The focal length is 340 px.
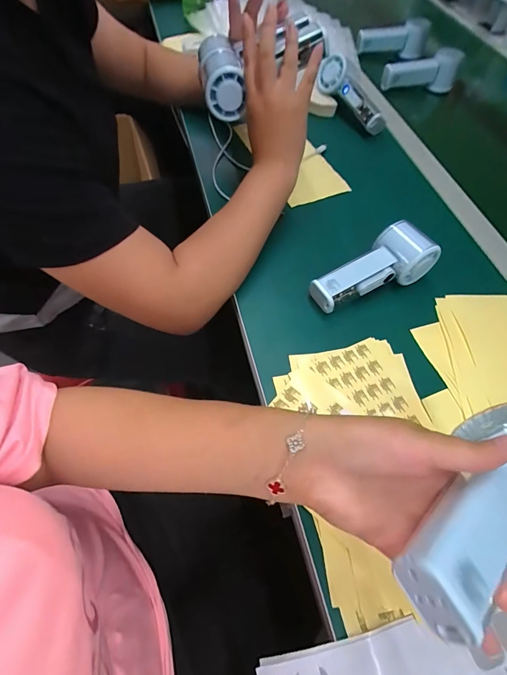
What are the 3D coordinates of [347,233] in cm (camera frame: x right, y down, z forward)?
(13.1, -14.6, 47.9)

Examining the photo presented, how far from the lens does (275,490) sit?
7.85 inches

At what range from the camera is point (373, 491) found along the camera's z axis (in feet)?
0.652

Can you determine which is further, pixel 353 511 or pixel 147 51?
pixel 147 51

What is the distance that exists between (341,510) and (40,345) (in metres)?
0.505

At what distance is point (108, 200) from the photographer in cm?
32.5

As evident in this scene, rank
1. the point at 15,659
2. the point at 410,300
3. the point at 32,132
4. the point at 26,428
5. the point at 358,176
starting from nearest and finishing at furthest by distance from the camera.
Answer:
1. the point at 15,659
2. the point at 26,428
3. the point at 32,132
4. the point at 410,300
5. the point at 358,176

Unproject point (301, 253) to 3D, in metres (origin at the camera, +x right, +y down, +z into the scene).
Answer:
(0.062, -0.110, 0.449)

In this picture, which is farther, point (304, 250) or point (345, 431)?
point (304, 250)

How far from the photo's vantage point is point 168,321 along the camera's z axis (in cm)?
38.6

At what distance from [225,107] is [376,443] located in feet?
1.401

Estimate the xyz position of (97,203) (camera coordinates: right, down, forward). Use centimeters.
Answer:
(-14.3, -12.3, 31.5)

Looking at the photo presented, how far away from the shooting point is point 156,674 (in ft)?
0.983

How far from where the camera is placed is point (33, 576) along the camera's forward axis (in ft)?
0.586

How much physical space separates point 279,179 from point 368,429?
0.316 meters

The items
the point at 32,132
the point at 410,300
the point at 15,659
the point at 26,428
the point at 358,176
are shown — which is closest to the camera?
the point at 15,659

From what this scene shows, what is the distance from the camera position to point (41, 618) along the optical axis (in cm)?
17.2

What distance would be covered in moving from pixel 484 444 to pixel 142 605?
339mm

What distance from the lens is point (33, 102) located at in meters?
0.292

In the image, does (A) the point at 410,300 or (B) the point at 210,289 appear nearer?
(B) the point at 210,289

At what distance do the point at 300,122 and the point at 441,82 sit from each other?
507mm

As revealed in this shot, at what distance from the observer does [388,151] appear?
57.0cm

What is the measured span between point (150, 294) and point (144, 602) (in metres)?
0.307
